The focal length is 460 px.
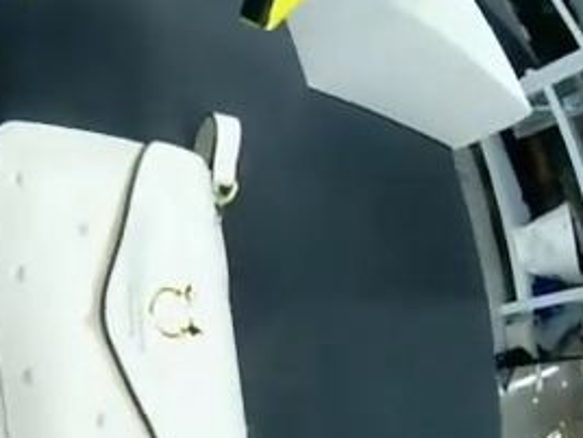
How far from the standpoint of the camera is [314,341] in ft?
1.147

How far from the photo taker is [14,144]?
7.47 inches

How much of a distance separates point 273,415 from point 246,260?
112 mm

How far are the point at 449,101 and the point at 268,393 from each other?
40.9 cm

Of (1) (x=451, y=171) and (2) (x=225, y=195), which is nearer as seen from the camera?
(2) (x=225, y=195)

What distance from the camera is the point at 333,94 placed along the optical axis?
1.599ft

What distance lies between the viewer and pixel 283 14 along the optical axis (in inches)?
6.99

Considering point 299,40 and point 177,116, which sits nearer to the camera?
point 177,116

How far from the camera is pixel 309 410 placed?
0.325 metres

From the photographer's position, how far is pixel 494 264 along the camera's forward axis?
2340mm

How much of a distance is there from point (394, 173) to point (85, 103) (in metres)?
0.342

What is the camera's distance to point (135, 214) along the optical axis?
219 millimetres

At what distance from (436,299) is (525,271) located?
205.1 centimetres

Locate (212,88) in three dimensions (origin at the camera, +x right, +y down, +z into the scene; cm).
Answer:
(-6.0, -11.1, 37.3)

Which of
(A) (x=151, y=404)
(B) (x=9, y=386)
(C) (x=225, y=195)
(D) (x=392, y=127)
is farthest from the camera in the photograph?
(D) (x=392, y=127)

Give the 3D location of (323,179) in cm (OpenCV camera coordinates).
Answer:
(3.0, -3.6, 42.3)

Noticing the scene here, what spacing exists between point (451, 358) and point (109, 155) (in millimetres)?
423

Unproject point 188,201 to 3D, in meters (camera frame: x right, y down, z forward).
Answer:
(-0.056, -0.010, 0.249)

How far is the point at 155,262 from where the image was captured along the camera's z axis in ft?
0.716

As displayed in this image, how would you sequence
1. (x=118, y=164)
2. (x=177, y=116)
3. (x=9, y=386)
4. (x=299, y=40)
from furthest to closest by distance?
1. (x=299, y=40)
2. (x=177, y=116)
3. (x=118, y=164)
4. (x=9, y=386)

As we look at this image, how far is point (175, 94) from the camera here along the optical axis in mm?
344

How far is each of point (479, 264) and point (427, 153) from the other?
0.537 ft

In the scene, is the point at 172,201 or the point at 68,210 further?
the point at 172,201
